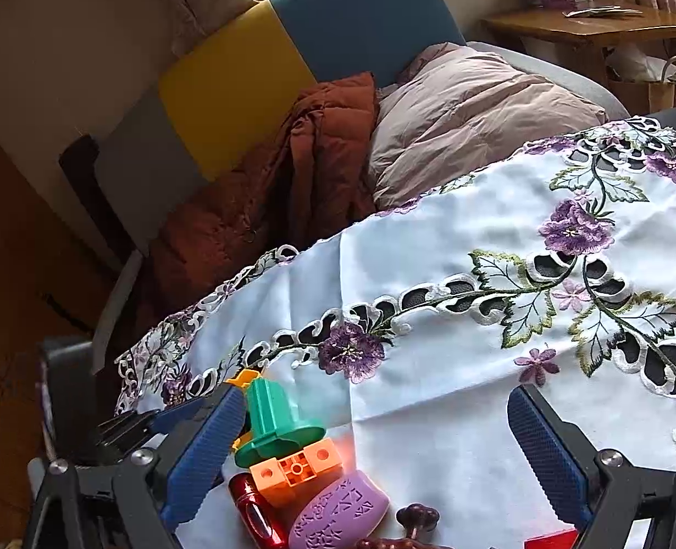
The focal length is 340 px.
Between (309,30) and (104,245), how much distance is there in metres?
1.270

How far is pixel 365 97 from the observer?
0.556 metres

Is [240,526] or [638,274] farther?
[240,526]

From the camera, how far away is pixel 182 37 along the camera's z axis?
75.8 cm

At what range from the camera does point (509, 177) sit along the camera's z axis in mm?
294

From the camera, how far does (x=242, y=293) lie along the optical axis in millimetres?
397

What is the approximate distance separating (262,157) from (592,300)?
0.621 meters

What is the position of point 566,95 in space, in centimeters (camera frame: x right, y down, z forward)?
(30.7, -25.7, 33.9)

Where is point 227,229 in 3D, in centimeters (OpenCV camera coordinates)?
(-22.4, -9.1, 65.3)

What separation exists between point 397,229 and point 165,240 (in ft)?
2.132

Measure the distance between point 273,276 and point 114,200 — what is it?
86.6 centimetres

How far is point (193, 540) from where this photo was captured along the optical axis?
0.673 feet

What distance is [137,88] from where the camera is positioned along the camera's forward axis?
883 mm

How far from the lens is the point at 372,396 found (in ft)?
0.745

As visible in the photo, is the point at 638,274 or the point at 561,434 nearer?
the point at 561,434

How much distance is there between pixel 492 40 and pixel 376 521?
3.916ft

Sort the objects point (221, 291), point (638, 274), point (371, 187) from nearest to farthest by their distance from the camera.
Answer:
point (638, 274), point (221, 291), point (371, 187)

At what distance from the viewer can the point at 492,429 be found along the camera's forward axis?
0.559 feet

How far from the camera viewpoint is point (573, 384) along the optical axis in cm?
15.9

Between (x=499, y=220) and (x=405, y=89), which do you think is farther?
(x=405, y=89)

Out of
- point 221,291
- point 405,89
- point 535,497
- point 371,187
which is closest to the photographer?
point 535,497

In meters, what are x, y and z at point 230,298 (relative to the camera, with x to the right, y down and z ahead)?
(-0.133, 0.029, 0.403)

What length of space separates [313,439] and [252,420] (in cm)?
5.0
